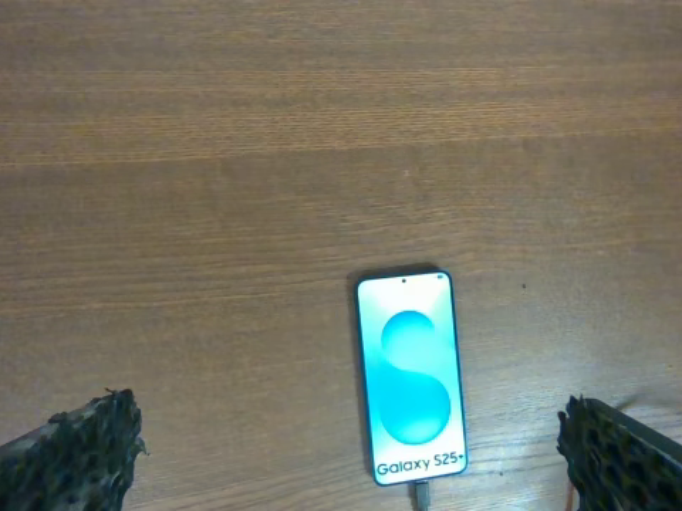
The phone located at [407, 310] lies ahead of the gripper tips, along the gripper axis, by 9.0 inches.
The lateral offset of the phone from the gripper fingertips is 1.4 inches right.
